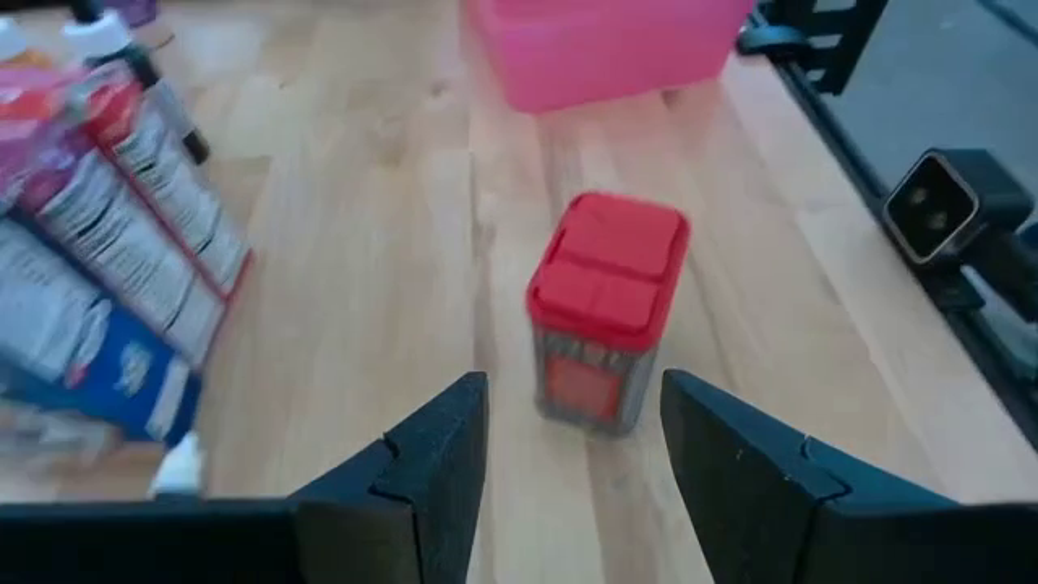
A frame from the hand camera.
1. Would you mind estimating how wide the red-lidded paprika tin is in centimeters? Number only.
4.5
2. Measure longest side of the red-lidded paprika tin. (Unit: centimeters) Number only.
9.2
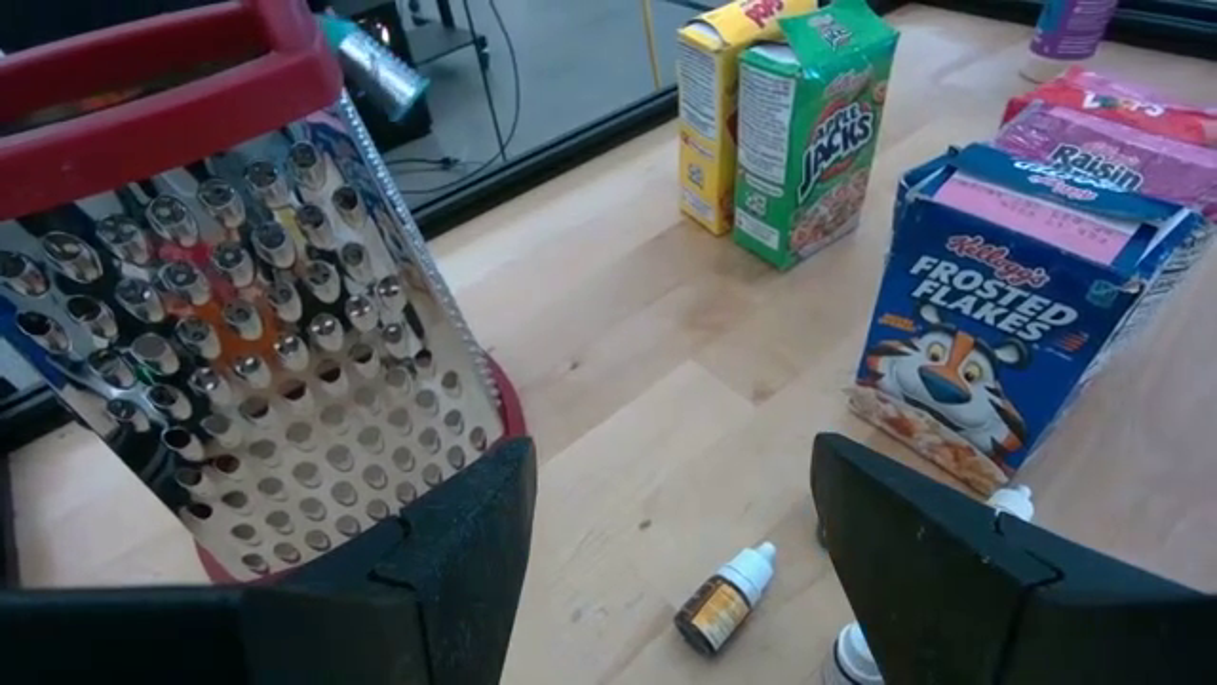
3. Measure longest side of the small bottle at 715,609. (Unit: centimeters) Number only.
4.8
